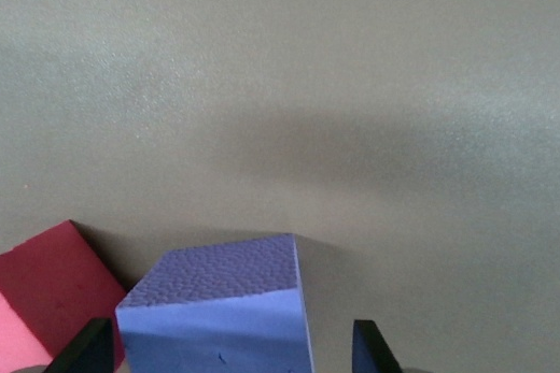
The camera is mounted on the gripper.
Tell me whether the loose purple foam cube located at (218, 354) or the loose red foam cube located at (18, 305) is closer to the end effector's fingertips. Answer: The loose purple foam cube.
